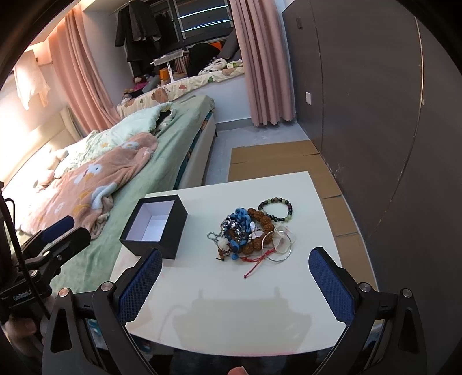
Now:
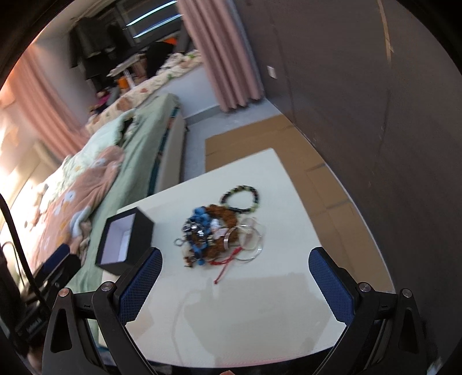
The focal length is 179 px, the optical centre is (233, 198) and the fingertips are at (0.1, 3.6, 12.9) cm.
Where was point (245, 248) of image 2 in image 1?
[277, 250]
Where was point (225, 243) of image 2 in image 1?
[262, 243]
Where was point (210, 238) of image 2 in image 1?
[250, 236]
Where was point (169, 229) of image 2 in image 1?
[202, 223]
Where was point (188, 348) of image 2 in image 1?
[195, 337]
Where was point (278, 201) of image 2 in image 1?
[309, 217]
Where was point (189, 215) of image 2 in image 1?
[230, 213]
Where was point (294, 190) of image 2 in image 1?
[323, 211]
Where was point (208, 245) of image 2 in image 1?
[247, 242]
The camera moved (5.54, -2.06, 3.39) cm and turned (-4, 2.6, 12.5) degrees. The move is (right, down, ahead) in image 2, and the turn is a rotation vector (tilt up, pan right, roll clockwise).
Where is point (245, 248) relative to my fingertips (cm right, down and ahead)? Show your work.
Match in image 1: (277, 250)
Lens distortion: too large to triangulate
Estimated depth: about 25.0 cm
Right of the camera: about 1.8 cm
Down from the camera: about 7.1 cm
Offset = (right, down, depth) - fingertips = (1.8, 7.1, 25.0) - (0.1, 3.6, 12.9) = (1.7, 3.5, 12.1) cm
Between the fingers? no
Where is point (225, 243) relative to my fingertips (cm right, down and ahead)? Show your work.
Match in image 1: (262, 243)
Lens distortion: small
Corrected for the turn = (262, 243) rotated by (4, -2.6, -12.5) degrees = (261, 223)
Parallax in x = 261 - 225 = 36 px
Pixels from centre = 261 - 233 = 28 px
Depth = (focal length * move right - pixels from centre * move ahead) / parallax = (179 * 5.54 - 28 * 3.39) / 36 = (991.66 - 94.92) / 36 = 896.74 / 36 = 24.9 cm
Right of the camera: about -1.2 cm
Down from the camera: about 6.4 cm
Offset = (right, down, depth) - fingertips = (-1.2, 6.4, 24.9) - (0.1, 3.6, 12.9) = (-1.3, 2.8, 12.0) cm
Between the fingers? no
